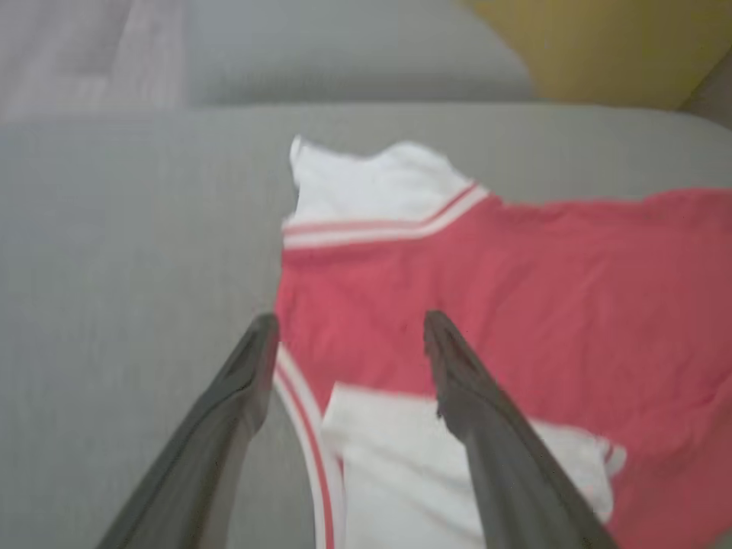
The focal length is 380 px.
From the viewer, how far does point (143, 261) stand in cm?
21.7

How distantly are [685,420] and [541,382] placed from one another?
101mm

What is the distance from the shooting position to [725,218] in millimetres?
354

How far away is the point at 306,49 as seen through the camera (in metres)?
0.500

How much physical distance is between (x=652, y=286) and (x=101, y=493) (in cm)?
37.2

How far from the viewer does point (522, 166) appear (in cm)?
35.2

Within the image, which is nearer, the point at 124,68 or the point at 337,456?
the point at 337,456

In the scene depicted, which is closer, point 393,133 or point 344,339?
point 344,339

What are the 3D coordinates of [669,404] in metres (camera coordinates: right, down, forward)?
(0.191, 0.082, 0.236)

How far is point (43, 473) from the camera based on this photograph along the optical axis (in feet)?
0.496

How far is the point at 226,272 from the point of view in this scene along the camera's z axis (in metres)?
0.222

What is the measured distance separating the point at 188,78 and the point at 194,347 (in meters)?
0.506

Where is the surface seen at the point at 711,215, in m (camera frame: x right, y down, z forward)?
(0.327, -0.056, 0.349)

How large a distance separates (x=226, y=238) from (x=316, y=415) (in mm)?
126

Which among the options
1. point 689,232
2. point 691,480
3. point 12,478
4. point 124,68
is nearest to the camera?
point 12,478

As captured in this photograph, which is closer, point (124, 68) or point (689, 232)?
point (689, 232)

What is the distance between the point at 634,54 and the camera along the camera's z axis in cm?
57.1

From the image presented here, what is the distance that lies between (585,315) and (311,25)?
531 mm

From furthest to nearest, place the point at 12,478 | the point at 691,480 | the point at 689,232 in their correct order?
the point at 689,232 → the point at 691,480 → the point at 12,478

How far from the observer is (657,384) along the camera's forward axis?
24.2 cm

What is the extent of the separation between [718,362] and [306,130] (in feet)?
1.204

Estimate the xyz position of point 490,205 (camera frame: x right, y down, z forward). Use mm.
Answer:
(97, -54, 292)

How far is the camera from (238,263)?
22.7 cm
